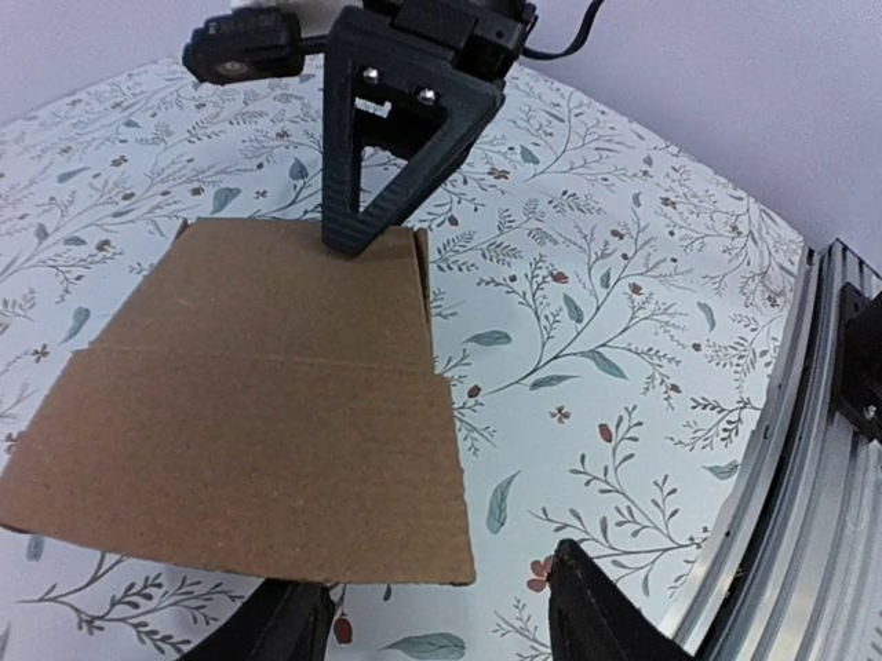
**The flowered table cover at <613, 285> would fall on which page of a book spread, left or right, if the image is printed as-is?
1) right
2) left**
1) right

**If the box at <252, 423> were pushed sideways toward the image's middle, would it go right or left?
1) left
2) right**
2) right

